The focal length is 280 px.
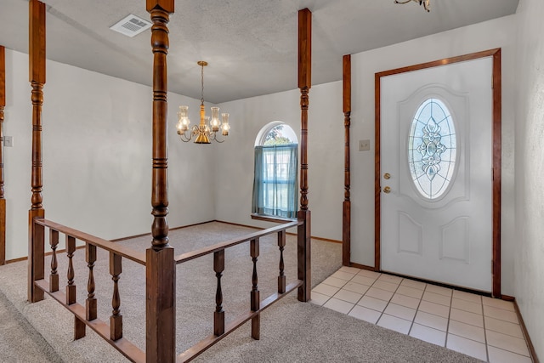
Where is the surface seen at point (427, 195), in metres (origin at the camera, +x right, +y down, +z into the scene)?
(1.62, 0.14, 2.91)

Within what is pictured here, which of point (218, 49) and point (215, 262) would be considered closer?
point (215, 262)

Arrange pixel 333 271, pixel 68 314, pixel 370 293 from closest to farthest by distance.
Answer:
pixel 68 314 < pixel 370 293 < pixel 333 271

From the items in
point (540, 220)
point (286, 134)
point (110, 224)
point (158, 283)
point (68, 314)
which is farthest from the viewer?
point (286, 134)

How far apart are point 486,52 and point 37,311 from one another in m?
4.49

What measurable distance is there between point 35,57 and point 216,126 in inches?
75.2

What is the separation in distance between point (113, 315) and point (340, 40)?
3.16 metres

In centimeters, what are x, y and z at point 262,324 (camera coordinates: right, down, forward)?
(-7, 108, 212)

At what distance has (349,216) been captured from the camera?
3387 millimetres

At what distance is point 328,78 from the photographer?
171 inches

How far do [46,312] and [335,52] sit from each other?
381cm

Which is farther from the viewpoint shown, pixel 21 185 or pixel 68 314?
pixel 21 185

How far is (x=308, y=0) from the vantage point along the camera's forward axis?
2318 mm

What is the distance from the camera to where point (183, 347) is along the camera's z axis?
183 cm

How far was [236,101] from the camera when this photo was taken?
576 centimetres

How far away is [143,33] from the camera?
2.90 meters

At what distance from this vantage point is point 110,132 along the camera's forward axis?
432 cm

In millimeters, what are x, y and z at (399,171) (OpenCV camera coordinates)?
(1398, -111, 3061)

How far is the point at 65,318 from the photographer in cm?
217

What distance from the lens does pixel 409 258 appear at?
9.88ft

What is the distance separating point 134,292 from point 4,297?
1.12 meters

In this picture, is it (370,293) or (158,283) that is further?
(370,293)

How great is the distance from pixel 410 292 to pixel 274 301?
4.75 feet
